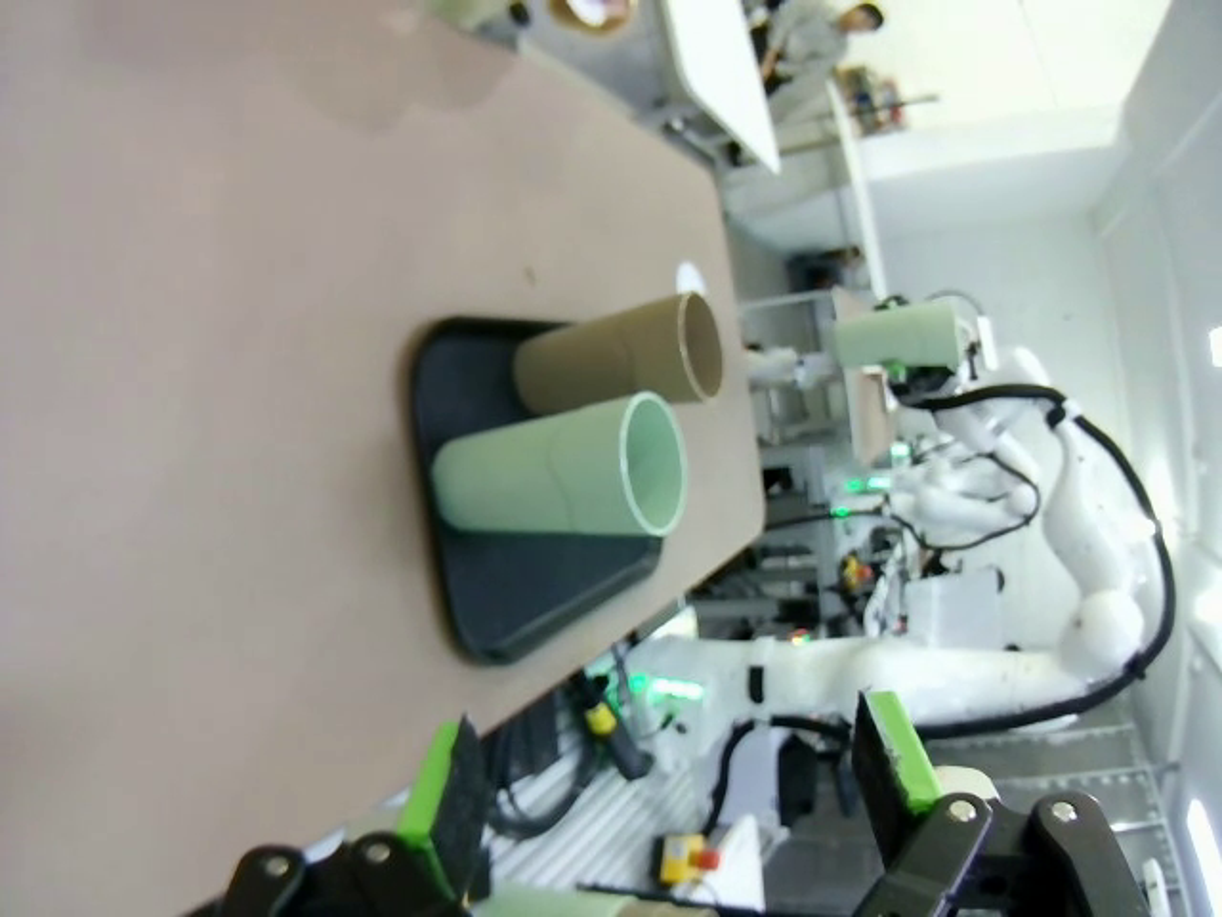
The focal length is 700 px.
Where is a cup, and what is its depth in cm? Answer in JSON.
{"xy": [659, 344], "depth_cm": 49.4}
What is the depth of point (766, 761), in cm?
233.8
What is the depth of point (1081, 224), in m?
3.649
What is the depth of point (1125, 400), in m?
3.728
